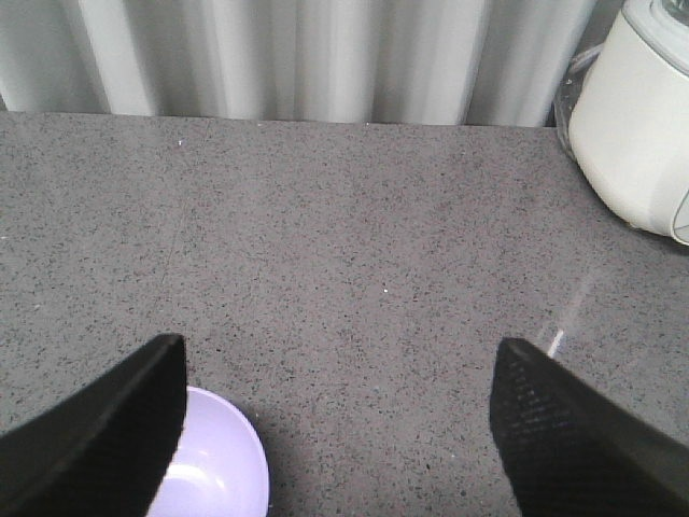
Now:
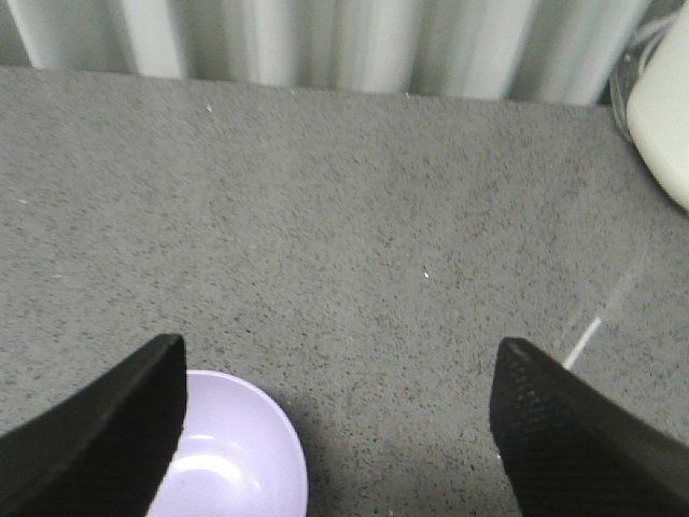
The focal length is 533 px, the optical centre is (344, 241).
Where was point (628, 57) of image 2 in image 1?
[568, 82]
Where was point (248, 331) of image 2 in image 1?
[218, 350]
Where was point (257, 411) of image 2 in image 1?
[224, 422]
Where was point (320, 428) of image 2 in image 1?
[286, 436]
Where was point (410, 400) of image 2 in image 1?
[371, 407]
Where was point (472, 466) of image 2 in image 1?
[427, 466]
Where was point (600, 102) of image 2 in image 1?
[546, 124]
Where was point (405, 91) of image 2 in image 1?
[366, 120]
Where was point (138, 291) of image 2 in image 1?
[114, 317]
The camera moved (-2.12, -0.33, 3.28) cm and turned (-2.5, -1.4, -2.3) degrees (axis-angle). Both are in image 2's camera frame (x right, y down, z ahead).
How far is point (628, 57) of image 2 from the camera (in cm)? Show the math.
Match in image 1: (568, 82)
Lens distortion: small
With the camera's turn undone = (568, 82) rotated by (2.5, 1.4, 2.3) degrees = (594, 64)
Shift in x = 594 - 628 = -34 px
Pixels from centre = 594 - 344 = 250 px
Depth = (focal length · move right - pixels from centre · move ahead) / shift = (533 · (-2.12) - 250 · 3.28) / (-34) = (-1129.96 - 820) / (-34) = -1949.96 / (-34) = 57.4 cm
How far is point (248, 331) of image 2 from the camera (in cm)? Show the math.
Match in image 1: (218, 350)
Lens distortion: small
With the camera's turn undone = (218, 350) rotated by (2.5, 1.4, 2.3) degrees = (229, 321)
Shift in x = 229 - 248 = -19 px
Pixels from centre = 229 - 344 = -115 px
Depth = (focal length · move right - pixels from centre · move ahead) / shift = (533 · (-2.12) - (-115) · 3.28) / (-19) = (-1129.96 - (-377.2)) / (-19) = -752.76 / (-19) = 39.6 cm
